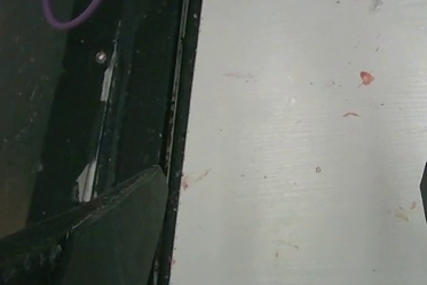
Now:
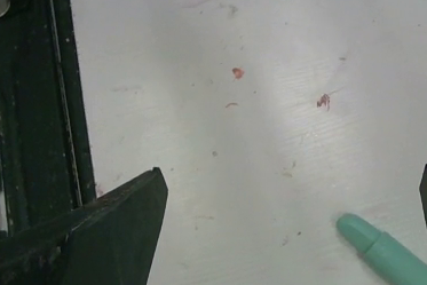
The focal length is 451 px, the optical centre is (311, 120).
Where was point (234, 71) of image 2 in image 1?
[362, 75]
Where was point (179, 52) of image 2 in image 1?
[304, 43]
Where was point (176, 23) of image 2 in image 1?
[308, 11]
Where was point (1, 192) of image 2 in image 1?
[94, 161]
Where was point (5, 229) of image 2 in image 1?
[87, 201]
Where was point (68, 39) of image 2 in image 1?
[195, 15]
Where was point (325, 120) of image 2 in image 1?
out of view
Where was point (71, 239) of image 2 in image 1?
on the gripper
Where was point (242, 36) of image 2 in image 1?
[380, 35]
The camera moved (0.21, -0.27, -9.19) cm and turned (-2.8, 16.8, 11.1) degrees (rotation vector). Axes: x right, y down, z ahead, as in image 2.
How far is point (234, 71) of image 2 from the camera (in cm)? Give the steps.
Match in image 1: (362, 75)
Lens distortion: small
Without the rotation = (362, 75) rotated by (2.8, -16.8, -11.1) degrees = (217, 56)
Disparity in x = 217 - 234 = -17 px
Pixels from centre = 217 - 311 = -94 px
Depth = (focal length · move right - pixels from centre · move ahead) / disparity = (451 · 0.21 - (-94) · (-9.19)) / (-17) = (94.71 - 863.86) / (-17) = -769.15 / (-17) = 45.2 cm
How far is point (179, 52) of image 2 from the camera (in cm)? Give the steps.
Match in image 1: (304, 43)
Lens distortion: small
Without the rotation = (304, 43) rotated by (2.8, -16.8, -11.1) degrees = (149, 32)
Disparity in x = 149 - 179 = -30 px
Pixels from centre = 149 - 311 = -162 px
Depth = (focal length · move right - pixels from centre · move ahead) / disparity = (451 · 0.21 - (-162) · (-9.19)) / (-30) = (94.71 - 1488.78) / (-30) = -1394.07 / (-30) = 46.5 cm
